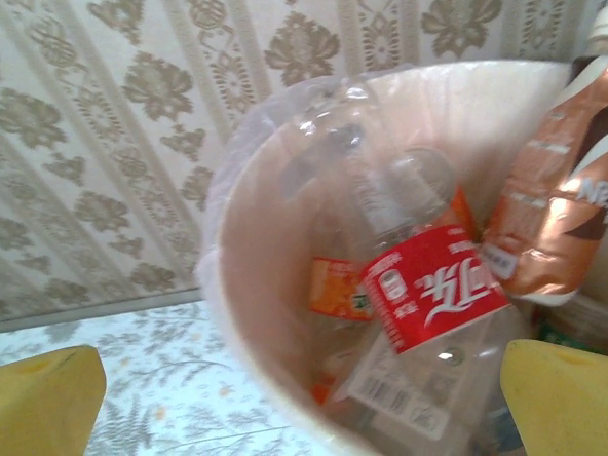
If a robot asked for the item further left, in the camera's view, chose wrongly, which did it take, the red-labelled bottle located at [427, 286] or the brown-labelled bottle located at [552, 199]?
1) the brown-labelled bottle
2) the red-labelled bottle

1

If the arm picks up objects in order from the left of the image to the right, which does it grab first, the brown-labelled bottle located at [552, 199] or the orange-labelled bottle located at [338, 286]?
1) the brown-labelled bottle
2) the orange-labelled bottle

2

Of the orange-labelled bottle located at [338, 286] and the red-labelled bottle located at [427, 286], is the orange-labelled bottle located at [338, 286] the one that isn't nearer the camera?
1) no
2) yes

2

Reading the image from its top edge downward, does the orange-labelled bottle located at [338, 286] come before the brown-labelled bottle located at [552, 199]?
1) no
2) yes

1

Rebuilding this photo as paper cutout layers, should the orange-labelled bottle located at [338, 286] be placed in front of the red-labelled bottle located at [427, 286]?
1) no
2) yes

1

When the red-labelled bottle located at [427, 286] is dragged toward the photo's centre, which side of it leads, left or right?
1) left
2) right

1

